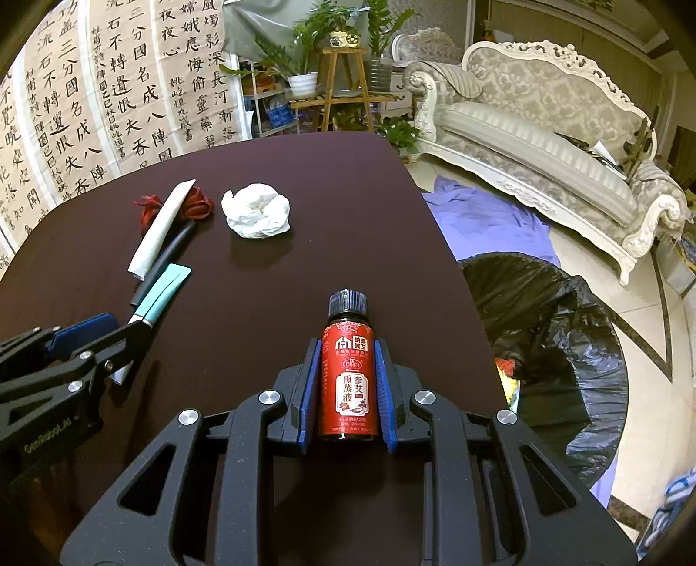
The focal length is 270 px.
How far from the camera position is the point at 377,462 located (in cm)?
9.5

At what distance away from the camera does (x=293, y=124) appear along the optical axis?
4.677ft

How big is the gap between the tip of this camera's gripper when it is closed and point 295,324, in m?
0.04

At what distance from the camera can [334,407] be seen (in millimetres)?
92

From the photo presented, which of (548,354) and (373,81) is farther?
(373,81)

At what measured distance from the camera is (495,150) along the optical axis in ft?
3.88

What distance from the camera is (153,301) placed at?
0.14 metres

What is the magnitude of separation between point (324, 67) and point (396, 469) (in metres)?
1.49

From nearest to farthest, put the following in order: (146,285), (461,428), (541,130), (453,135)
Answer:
(461,428), (146,285), (541,130), (453,135)

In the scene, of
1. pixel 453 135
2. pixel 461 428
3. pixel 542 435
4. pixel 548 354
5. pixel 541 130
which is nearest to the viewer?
pixel 461 428

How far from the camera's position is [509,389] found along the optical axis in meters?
0.27

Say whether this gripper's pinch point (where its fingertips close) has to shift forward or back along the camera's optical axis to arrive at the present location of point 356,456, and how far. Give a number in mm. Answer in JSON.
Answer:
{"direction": "back", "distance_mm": 33}

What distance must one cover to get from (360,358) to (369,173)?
0.654 feet

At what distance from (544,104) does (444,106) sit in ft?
2.63

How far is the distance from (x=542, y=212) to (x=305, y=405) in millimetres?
1606

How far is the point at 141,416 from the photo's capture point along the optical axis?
98mm

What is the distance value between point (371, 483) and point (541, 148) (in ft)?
4.97

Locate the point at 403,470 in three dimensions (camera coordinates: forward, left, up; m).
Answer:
(0.092, -0.023, -0.080)

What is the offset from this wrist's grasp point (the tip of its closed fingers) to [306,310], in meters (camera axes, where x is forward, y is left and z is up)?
(0.016, 0.024, 0.021)

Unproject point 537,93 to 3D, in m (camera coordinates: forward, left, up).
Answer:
(1.144, -1.291, 1.295)

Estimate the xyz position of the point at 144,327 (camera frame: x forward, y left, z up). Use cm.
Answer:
(11.5, 11.2, -2.4)

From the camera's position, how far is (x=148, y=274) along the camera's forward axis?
0.15m

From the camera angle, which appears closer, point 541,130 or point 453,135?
point 541,130

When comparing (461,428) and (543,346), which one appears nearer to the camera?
(461,428)

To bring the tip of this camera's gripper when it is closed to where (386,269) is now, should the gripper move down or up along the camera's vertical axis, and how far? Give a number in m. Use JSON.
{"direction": "up", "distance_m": 0.045}

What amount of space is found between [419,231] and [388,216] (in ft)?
0.09

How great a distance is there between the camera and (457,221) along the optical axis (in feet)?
3.93
